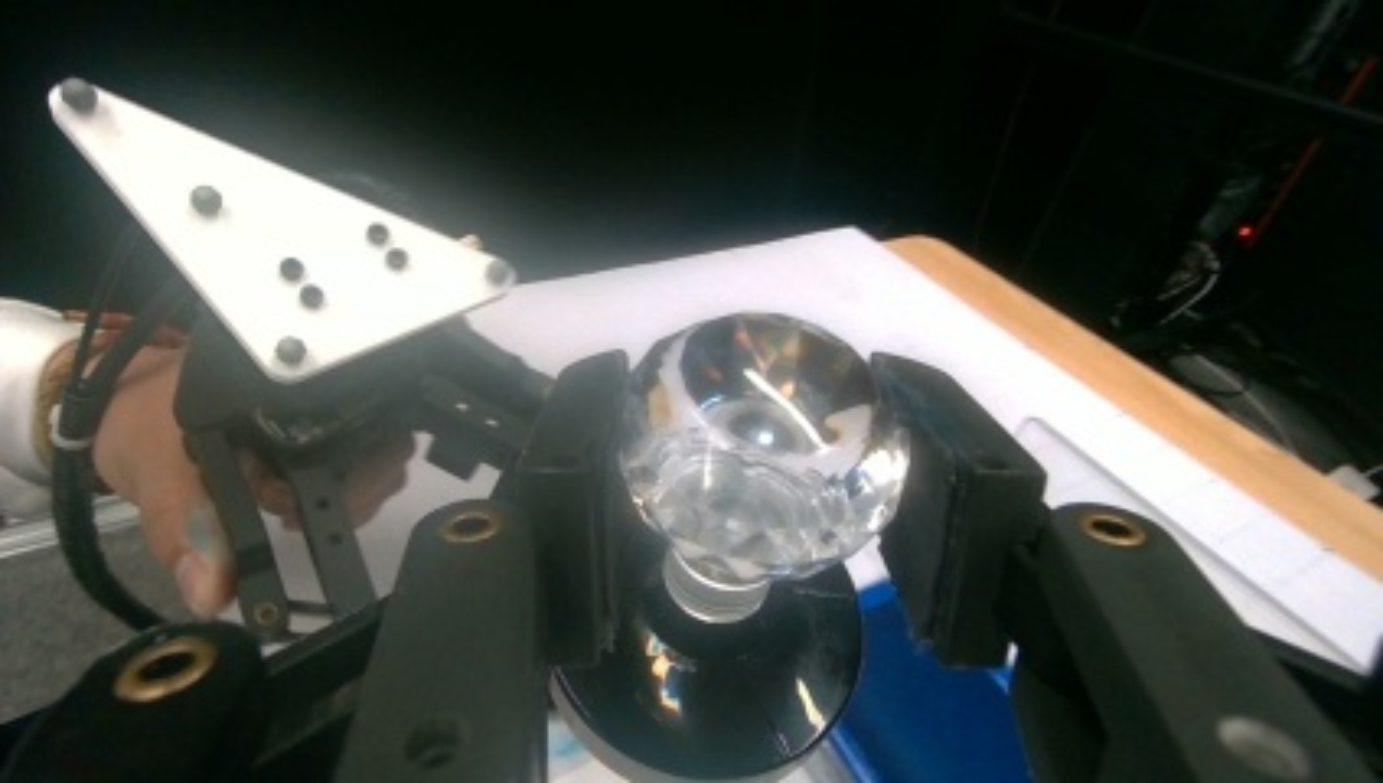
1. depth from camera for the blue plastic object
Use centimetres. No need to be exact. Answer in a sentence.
The camera is 26 cm from the blue plastic object.
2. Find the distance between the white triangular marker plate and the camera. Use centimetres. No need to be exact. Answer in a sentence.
The depth is 15 cm.
